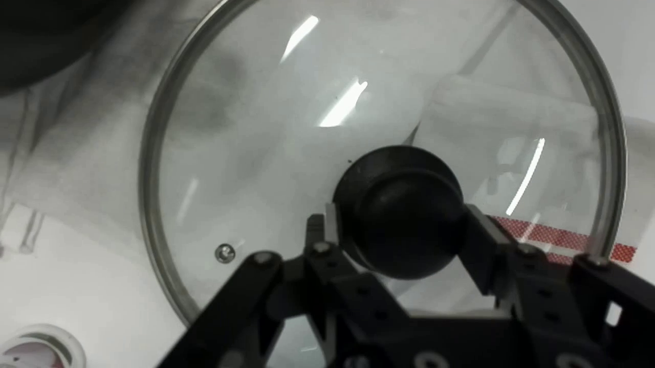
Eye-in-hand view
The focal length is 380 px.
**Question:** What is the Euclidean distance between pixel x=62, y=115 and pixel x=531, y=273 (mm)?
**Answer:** 217

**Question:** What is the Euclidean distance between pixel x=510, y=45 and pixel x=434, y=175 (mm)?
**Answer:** 95

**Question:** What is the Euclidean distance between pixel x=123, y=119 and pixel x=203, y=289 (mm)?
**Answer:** 99

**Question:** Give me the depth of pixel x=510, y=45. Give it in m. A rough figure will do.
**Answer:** 0.20

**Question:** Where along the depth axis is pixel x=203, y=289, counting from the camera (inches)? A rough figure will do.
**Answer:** 8

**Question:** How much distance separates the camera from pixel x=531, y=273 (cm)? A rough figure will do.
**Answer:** 11

